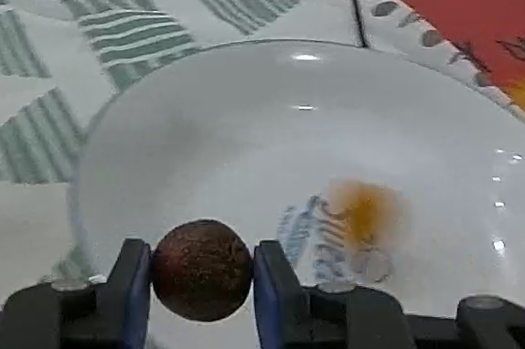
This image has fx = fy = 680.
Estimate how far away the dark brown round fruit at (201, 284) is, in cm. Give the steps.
Actual span ≈ 2.1 cm
Opposite edges: (201, 220), (201, 321)
Span in the image = 321 − 220 = 101 px
Depth = focal length × actual span ÷ span in the image = 680 × 2.1 ÷ 101 = 14.1 cm
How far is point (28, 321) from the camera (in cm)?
8.9
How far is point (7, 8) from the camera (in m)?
0.388
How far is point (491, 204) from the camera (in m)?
0.275
